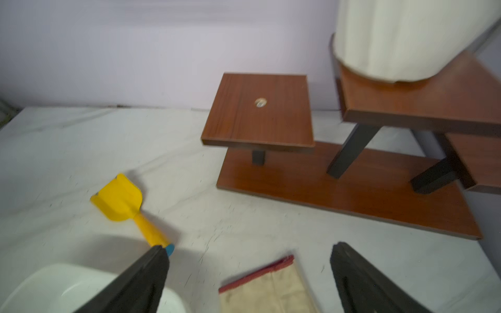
Query: gripper has to go right for the cloth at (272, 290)? Write 1 for yes and 0 for no.
Result: 1
Query: In the tool frame, what's the up-or-down component of the offset to the cloth from the tool axis?
Result: Down: 20.2 cm.
Query: How far is the cloth beyond where the jaws currently end, along the gripper axis?
Result: 8.8 cm.
